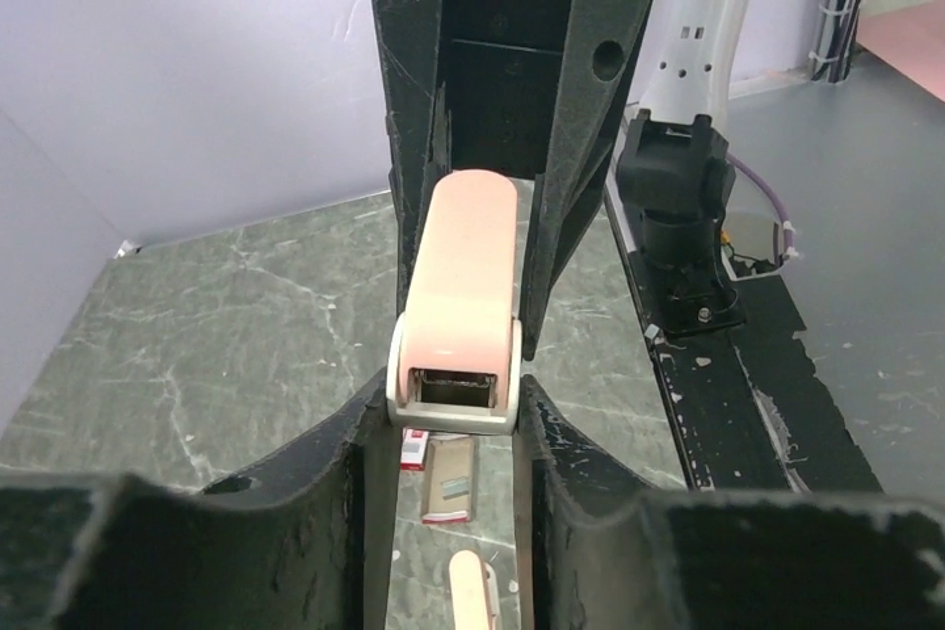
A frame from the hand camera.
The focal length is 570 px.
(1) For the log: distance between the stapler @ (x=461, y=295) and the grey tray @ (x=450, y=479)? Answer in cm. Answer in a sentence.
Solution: The estimated distance from the grey tray @ (x=450, y=479) to the stapler @ (x=461, y=295) is 36.5 cm.
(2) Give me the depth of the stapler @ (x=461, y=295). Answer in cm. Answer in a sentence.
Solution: The stapler @ (x=461, y=295) appears at a camera distance of 12.1 cm.
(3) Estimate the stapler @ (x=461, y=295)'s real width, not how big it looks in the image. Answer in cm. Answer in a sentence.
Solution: A grasp on the stapler @ (x=461, y=295) requires a jaw opening of about 2.4 cm.
